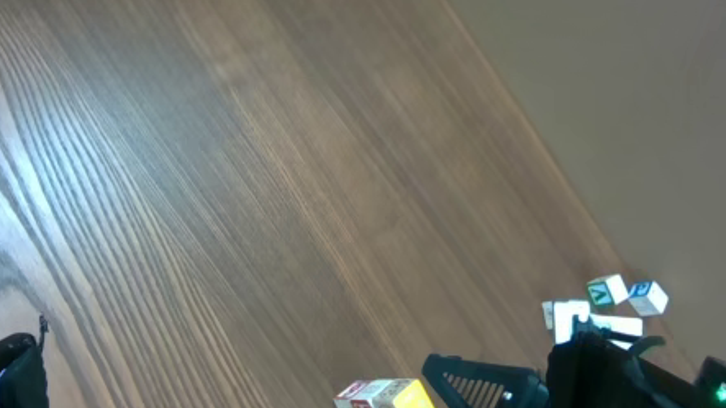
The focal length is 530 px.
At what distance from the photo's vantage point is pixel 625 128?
65.9cm

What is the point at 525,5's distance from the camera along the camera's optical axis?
2.180ft

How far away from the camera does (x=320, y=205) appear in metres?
0.52

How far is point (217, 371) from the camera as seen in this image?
42.6 cm

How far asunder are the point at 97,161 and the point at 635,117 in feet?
1.91

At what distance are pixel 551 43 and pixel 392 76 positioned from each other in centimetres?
20.5

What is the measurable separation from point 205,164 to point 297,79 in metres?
0.15

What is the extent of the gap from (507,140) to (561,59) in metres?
0.12

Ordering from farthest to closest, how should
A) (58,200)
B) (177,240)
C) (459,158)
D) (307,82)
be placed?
(459,158), (307,82), (177,240), (58,200)

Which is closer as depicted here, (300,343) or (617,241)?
(300,343)

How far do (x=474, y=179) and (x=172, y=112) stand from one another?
35.7 cm

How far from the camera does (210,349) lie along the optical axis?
0.43 metres

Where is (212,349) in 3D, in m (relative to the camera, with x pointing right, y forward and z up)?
(-0.123, 0.428, -0.118)

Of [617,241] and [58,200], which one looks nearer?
[58,200]

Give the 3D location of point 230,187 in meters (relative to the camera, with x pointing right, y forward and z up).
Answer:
(-0.122, 0.477, 0.015)

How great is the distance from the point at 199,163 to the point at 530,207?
415mm

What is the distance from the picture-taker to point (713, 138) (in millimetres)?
600

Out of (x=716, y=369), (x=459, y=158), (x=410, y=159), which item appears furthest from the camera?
(x=459, y=158)

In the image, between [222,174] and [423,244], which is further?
[423,244]

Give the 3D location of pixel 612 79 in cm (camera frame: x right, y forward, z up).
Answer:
(28.7, 64.1, 14.5)

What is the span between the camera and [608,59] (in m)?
0.63

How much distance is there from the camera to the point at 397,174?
23.12 inches

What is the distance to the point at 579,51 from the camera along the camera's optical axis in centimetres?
64.8
